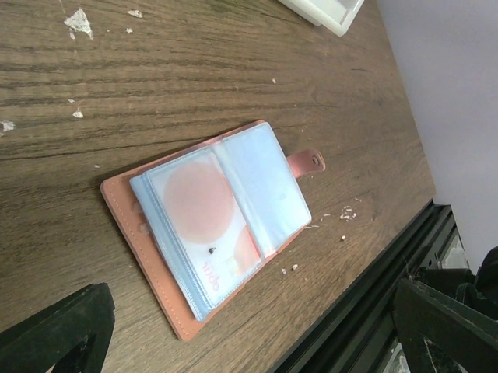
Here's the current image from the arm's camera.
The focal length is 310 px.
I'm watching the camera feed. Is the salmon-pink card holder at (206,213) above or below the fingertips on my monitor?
above
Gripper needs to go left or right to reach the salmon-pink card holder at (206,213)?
left
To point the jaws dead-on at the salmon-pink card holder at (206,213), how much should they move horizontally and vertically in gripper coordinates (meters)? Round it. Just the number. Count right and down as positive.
-0.03, 0.03
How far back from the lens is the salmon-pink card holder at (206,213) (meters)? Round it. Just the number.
0.20
